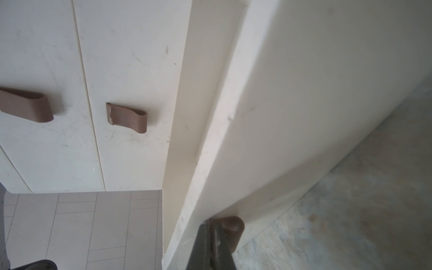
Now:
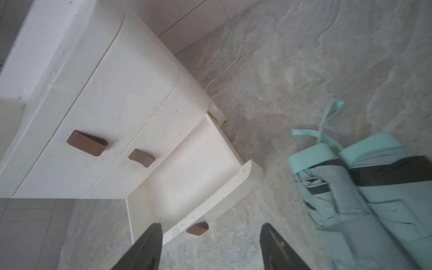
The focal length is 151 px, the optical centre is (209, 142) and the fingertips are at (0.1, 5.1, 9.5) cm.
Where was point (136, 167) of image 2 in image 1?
[137, 139]
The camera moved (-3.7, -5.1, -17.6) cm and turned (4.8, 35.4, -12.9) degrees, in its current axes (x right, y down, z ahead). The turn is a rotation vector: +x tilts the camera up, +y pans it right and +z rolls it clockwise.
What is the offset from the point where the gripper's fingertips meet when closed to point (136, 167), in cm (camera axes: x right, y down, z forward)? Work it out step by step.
In image 1: (137, 139)
Lens distortion: small
With the camera's turn undone = (137, 139) rotated by (-4.8, -35.4, 12.9) degrees = (-55, 109)
Parallax in x = -55 − 136 = -191 px
Pixels from centre = -55 − 209 = -264 px
Depth = (focal length × move right − pixels from centre × move ahead) ÷ parallax = (151 × (-3.7) − (-264) × (-17.6)) ÷ (-191) = (-558.7 − 4646.4) ÷ (-191) = -5205.1 ÷ (-191) = 27.3 cm
Right of the camera ≈ -13.1 cm
Down from the camera ≈ 4.3 cm
Offset = (right, down, depth) − fingertips = (-13.1, 4.3, 27.3) − (0.1, 5.1, 9.5) = (-13.2, -0.8, 17.8) cm
Between the fingers? no
